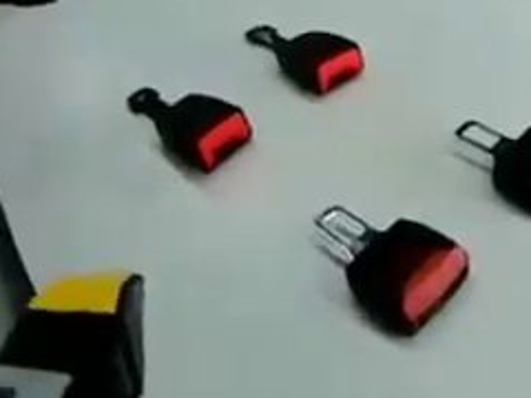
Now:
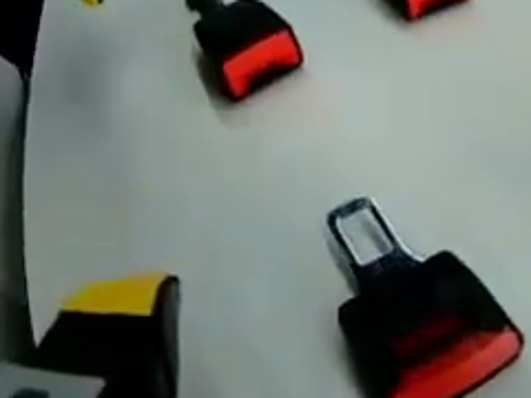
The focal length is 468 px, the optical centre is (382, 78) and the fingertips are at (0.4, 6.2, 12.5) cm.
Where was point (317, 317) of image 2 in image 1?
[318, 286]
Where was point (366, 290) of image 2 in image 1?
[358, 255]
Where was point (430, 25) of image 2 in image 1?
[336, 94]
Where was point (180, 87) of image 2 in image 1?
[151, 169]
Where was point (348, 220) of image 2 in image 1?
[329, 219]
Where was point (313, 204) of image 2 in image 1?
[289, 225]
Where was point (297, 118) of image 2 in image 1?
[256, 175]
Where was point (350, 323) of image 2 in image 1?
[352, 279]
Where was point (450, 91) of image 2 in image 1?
[364, 134]
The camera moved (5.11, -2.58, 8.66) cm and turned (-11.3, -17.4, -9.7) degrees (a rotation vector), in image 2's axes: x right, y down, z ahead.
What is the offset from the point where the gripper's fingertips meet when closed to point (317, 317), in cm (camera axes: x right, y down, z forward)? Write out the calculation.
Match in image 1: (318, 286)
Lens distortion: significant, but it mostly cancels in the depth
Corrected for the turn = (318, 286) rotated by (11.3, 17.4, 9.7) degrees = (436, 181)
Disparity in y = 181 - 317 = -136 px
Pixels from centre = 181 - 78 = 103 px
Depth = (focal length · move down - pixels from centre · move ahead) / disparity = (468 · (-2.58) - 103 · 8.66) / (-136) = (-1207.44 - 891.98) / (-136) = -2099.42 / (-136) = 15.4 cm
Right of the camera ≈ -2.4 cm
Down from the camera ≈ 8.7 cm
Offset = (right, down, depth) - fingertips = (-2.4, 8.7, 15.4) - (0.4, 6.2, 12.5) = (-2.8, 2.5, 2.9) cm
Would closing now pinch that exact spot? no
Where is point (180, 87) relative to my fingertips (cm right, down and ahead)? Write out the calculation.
Match in image 1: (151, 169)
Lens distortion: too large to triangulate
Depth ≈ 27.0 cm
Right of the camera ≈ -12.5 cm
Down from the camera ≈ 0.5 cm
Offset = (right, down, depth) - fingertips = (-12.5, 0.5, 27.0) - (0.4, 6.2, 12.5) = (-12.9, -5.7, 14.5) cm
Would closing now pinch that exact spot? no
